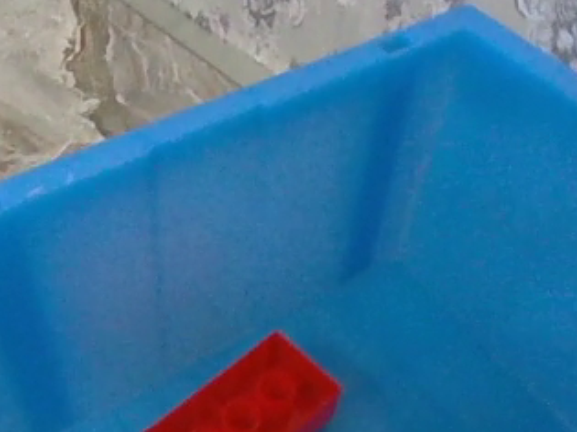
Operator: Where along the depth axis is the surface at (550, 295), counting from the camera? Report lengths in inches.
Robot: 9.7 in
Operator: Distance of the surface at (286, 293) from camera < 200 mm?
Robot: nope
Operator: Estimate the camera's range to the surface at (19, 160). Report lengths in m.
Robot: 0.341 m
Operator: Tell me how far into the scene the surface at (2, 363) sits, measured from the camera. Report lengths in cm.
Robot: 19.9 cm
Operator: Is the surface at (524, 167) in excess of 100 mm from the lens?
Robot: yep
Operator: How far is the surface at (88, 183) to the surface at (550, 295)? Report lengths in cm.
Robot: 15.6 cm
